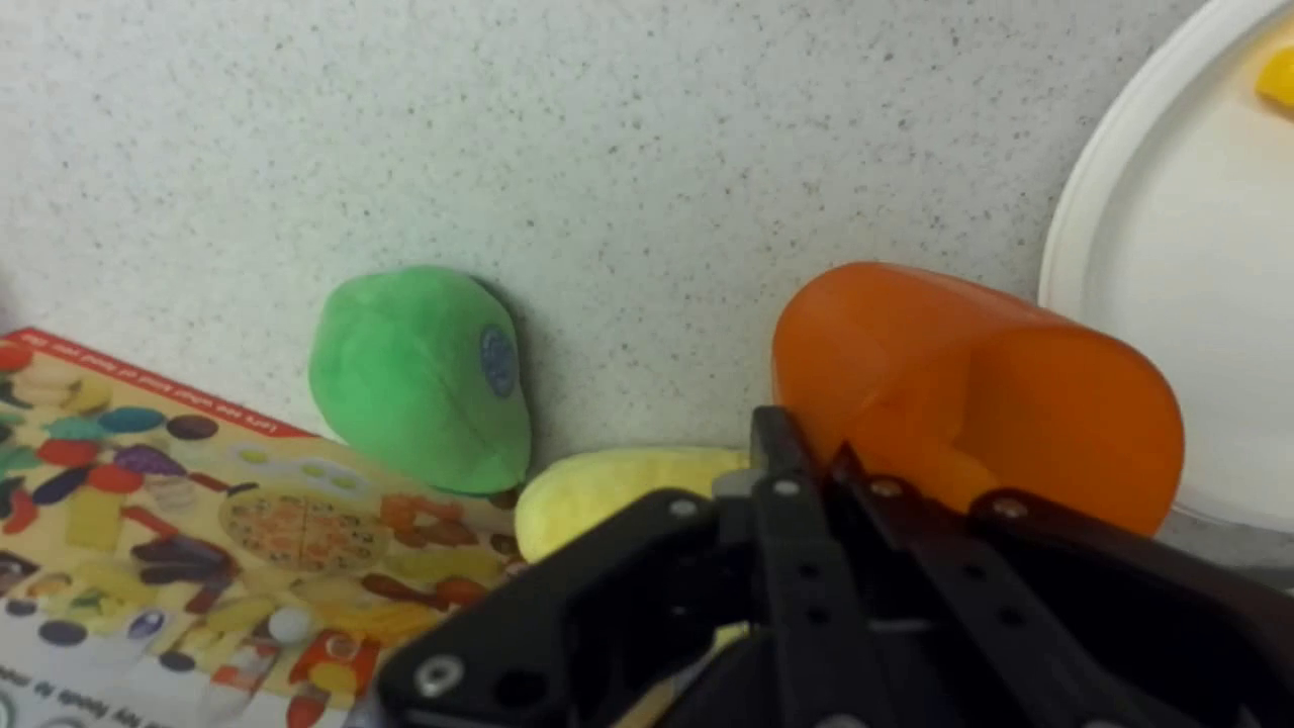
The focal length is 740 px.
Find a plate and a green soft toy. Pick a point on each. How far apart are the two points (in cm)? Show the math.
Plate: at (1182, 253), depth ≈ 21.2 cm
Green soft toy: at (413, 379), depth ≈ 20.9 cm
Offset across the image ≈ 22.2 cm
Depth offset = 21.2 - 20.9 = 0.3 cm
Straight-line distance = sqrt(offset across the image^2 + depth offset^2) = sqrt(22.2^2 + 0.3^2) = 22.2 cm
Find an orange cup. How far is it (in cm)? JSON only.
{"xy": [972, 374], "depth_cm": 16.5}
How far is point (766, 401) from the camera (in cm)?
25.9
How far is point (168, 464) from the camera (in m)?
0.256
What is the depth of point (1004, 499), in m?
0.122
